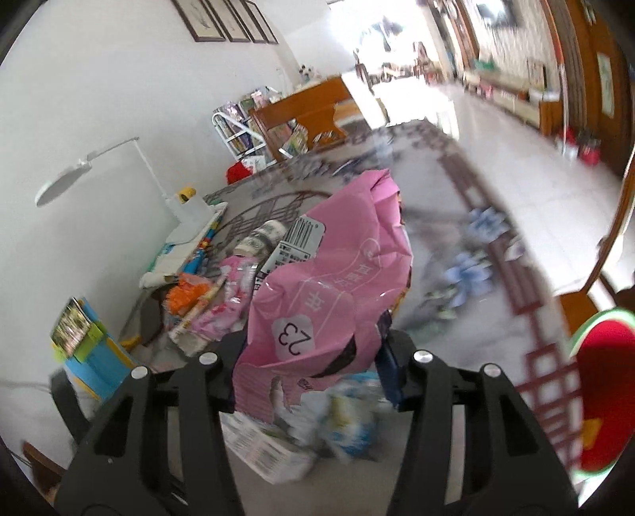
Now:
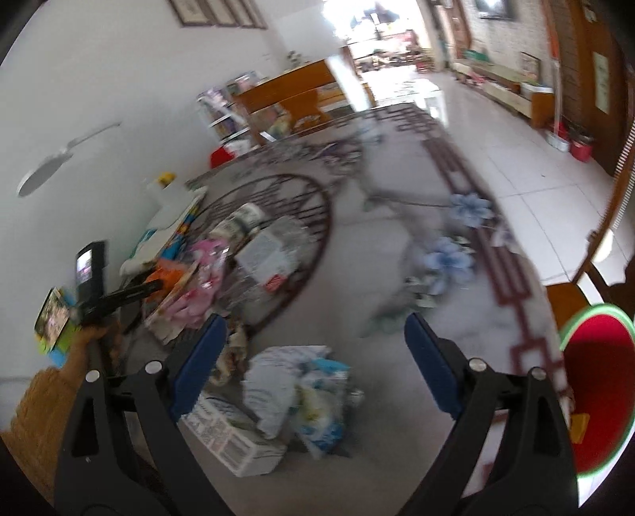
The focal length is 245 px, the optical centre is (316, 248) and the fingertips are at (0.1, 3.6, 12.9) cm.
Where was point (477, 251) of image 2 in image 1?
[493, 264]
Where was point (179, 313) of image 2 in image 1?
[206, 326]
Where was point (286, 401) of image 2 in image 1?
[319, 409]
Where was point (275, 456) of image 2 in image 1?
[304, 462]
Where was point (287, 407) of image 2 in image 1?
[320, 414]
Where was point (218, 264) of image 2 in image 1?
[246, 280]
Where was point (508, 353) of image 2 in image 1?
[523, 360]
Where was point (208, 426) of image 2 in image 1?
[239, 435]
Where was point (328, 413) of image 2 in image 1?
[358, 420]
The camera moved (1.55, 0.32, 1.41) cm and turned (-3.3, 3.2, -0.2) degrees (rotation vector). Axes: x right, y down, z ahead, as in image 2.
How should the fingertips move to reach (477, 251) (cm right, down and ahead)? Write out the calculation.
Match in image 1: (493, 264)
Lens distortion: too large to triangulate
Estimated depth ≈ 22.6 cm
Right of the camera ≈ 17.7 cm
Down from the camera ≈ 0.3 cm
Offset = (right, down, depth) − fingertips = (17.7, 0.3, 22.6) − (0.1, 3.6, 12.9) = (17.6, -3.3, 9.7) cm
Is that point where the fingertips would close? no
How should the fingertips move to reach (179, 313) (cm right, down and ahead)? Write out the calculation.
Match in image 1: (206, 326)
Lens distortion: too large to triangulate
Estimated depth ≈ 28.8 cm
Right of the camera ≈ -18.6 cm
Down from the camera ≈ 8.8 cm
Offset = (right, down, depth) − fingertips = (-18.6, 8.8, 28.8) − (0.1, 3.6, 12.9) = (-18.7, 5.2, 15.9) cm
Is that point where the fingertips would close? no
